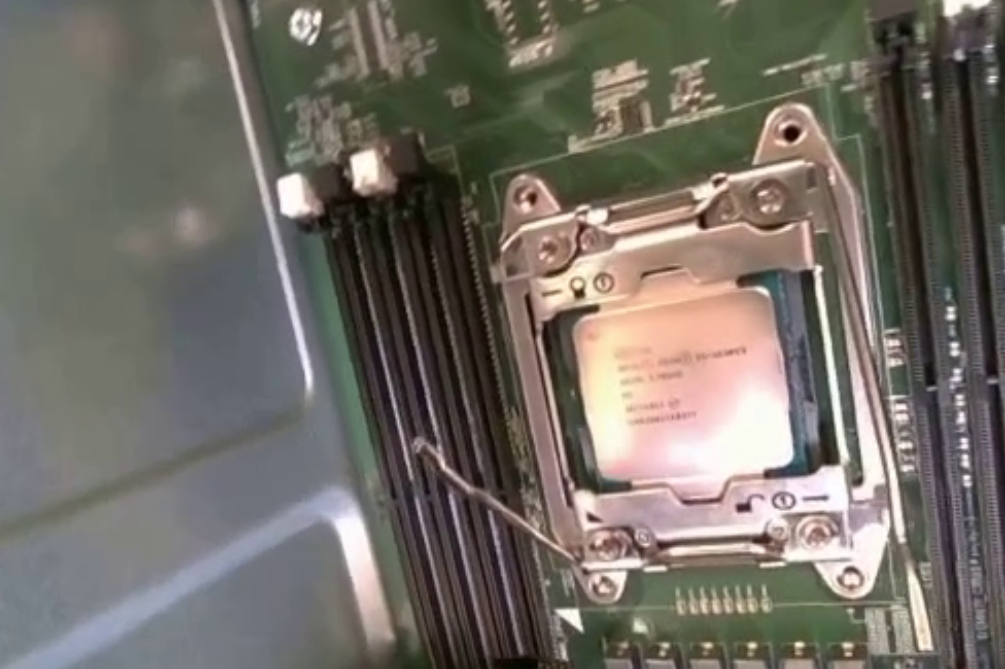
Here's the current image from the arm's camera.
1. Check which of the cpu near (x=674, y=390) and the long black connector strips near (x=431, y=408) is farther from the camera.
Farther: the long black connector strips
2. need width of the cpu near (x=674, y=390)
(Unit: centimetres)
I'd say 4.3 cm.
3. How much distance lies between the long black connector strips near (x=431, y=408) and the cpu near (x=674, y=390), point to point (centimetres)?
About 6.2 cm.
